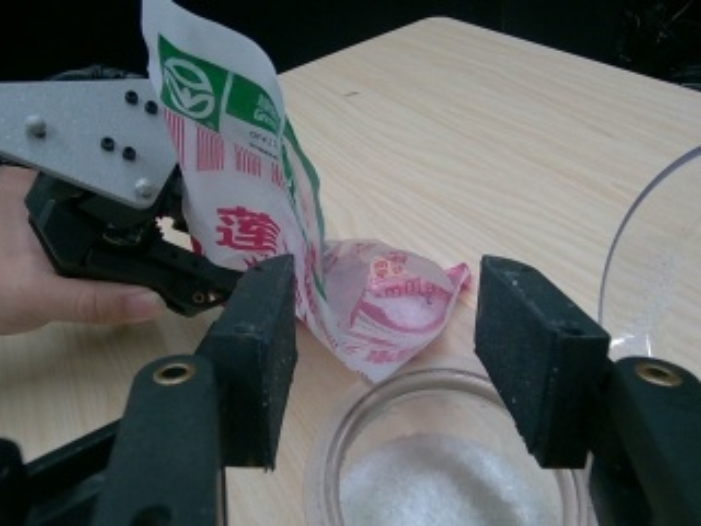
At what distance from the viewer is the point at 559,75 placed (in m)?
0.479

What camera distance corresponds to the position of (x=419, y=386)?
0.509 feet

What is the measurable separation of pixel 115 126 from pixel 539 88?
16.68 inches

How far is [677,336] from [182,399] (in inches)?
10.97

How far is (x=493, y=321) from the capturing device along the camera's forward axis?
0.094 metres

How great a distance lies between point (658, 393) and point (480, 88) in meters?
0.468

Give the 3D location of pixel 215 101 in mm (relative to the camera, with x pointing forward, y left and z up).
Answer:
(151, 43, 51)

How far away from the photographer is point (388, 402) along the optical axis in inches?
6.09

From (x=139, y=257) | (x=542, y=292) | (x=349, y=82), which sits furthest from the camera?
(x=349, y=82)

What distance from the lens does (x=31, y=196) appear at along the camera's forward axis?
0.613ft

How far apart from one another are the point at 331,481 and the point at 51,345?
254 mm

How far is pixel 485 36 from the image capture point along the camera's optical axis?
573mm

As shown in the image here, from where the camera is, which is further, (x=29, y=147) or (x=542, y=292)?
(x=29, y=147)

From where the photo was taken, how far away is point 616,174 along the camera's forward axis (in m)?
0.358

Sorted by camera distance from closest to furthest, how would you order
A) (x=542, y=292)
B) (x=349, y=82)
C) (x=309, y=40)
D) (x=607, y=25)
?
(x=542, y=292) < (x=349, y=82) < (x=309, y=40) < (x=607, y=25)

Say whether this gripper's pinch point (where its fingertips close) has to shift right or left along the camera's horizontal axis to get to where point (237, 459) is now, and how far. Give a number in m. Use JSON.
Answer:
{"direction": "left", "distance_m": 0.026}

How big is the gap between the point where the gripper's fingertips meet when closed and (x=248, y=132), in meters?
0.078

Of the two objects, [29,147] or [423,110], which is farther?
[423,110]

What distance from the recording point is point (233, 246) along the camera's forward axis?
7.47 inches

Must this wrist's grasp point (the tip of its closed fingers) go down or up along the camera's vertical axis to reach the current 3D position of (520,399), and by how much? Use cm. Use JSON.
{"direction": "down", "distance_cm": 1.7}

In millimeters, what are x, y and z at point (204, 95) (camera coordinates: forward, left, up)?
(150, 46, 53)

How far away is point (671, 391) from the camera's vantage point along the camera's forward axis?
6.2 cm

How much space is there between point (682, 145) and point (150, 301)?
1.320 ft

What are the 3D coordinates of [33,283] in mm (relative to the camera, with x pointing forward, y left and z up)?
(203, 137, -9)

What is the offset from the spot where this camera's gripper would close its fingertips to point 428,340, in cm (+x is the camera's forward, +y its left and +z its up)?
(13.3, -3.2, -3.4)

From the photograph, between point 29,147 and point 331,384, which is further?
point 331,384

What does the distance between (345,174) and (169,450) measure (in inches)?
14.14
